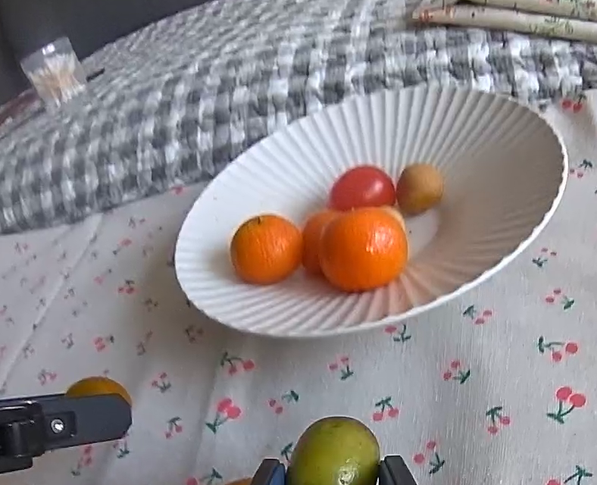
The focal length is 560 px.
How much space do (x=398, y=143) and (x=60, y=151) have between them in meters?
0.342

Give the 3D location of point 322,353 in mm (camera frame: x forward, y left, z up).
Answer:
(269, -11, -53)

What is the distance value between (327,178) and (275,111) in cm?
10.1

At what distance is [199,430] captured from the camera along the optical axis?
0.258 metres

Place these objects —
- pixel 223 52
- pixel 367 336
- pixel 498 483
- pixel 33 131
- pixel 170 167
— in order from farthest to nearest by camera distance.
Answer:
1. pixel 33 131
2. pixel 223 52
3. pixel 170 167
4. pixel 367 336
5. pixel 498 483

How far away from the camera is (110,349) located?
339mm

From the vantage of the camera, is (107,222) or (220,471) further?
(107,222)

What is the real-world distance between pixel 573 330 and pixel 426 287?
2.69 inches

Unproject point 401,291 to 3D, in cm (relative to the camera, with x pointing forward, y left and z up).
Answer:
(24.7, -4.6, -2.1)

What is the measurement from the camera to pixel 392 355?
253mm

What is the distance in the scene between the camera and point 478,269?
0.731 feet

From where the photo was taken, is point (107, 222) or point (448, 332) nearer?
point (448, 332)

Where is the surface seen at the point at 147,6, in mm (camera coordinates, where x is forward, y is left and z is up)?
(932, 271, 430)

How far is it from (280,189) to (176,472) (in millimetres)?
189

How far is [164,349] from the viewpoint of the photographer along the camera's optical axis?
31.2 centimetres

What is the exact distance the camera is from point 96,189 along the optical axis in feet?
1.615

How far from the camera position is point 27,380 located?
0.351 meters

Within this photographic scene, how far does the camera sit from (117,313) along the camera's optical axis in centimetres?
36.6

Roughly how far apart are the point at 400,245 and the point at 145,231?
0.254 meters

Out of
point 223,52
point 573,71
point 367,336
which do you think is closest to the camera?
point 367,336

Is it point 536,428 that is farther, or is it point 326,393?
point 326,393

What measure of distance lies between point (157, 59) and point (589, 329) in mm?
565

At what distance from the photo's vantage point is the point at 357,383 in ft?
0.808
